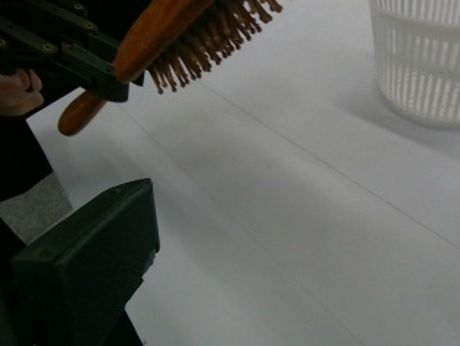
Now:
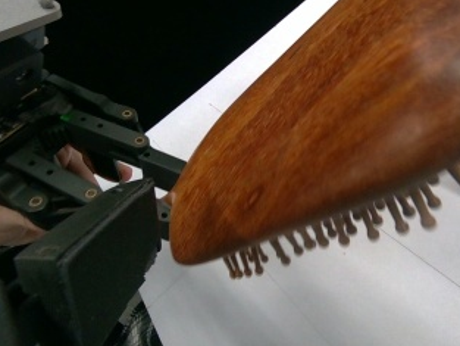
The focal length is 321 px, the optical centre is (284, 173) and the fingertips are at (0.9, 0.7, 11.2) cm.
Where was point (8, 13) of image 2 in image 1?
out of view
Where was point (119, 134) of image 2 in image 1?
[72, 18]
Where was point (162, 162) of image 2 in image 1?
[108, 41]
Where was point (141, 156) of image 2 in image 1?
[91, 34]
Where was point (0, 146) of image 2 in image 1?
out of view
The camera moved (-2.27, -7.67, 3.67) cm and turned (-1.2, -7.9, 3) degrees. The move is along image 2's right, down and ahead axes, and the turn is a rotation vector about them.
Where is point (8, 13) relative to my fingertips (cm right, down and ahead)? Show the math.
Match in image 1: out of view, so can't triangulate
Depth ≈ 14.0 cm
Right of the camera ≈ -12.2 cm
Down from the camera ≈ -7.0 cm
From the fingertips = (right, down, depth) - fingertips = (-12.2, -7.0, 14.0) - (0.9, 0.7, 11.2) = (-13.1, -7.7, 2.8) cm
If I closed now, would that point be between the fingertips? no
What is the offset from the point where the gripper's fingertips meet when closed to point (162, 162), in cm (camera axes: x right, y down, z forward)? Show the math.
Match in image 1: (108, 41)
Lens distortion: small
Without the rotation = (108, 41) rotated by (1.2, 7.9, -3) degrees = (154, 50)
Shift in y = 50 - 162 = -112 px
Pixels from centre = 50 - 173 = -123 px
Depth = (focal length × move down - pixels from centre × move ahead) / shift = (321 × (-7.67) - (-123) × 3.67) / (-112) = (-2462.07 - (-451.41)) / (-112) = -2010.66 / (-112) = 18.0 cm
Right of the camera = (x - centre x) × depth / focal length = (162 - 284) × 18.0 / 321 = -6.8 cm
Down from the camera = (y - centre y) × depth / focal length = (162 - 173) × 18.0 / 321 = -0.6 cm
From the fingertips = (right, down, depth) - fingertips = (-6.8, -0.6, 18.0) - (0.9, 0.7, 11.2) = (-7.7, -1.3, 6.8) cm
If I closed now, would that point be between the fingertips? no
